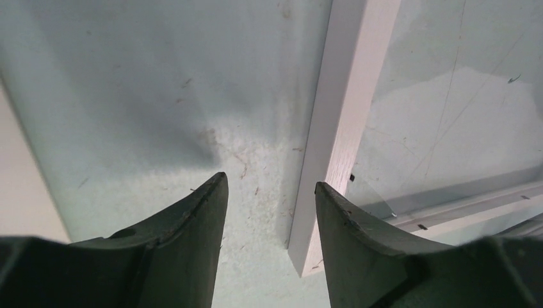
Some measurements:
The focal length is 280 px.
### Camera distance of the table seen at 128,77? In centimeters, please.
11.5

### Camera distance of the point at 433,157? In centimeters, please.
23.0

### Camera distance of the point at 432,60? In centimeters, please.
17.3

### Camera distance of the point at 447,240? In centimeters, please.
33.2

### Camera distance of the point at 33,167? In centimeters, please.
11.9

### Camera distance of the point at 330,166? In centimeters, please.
15.2

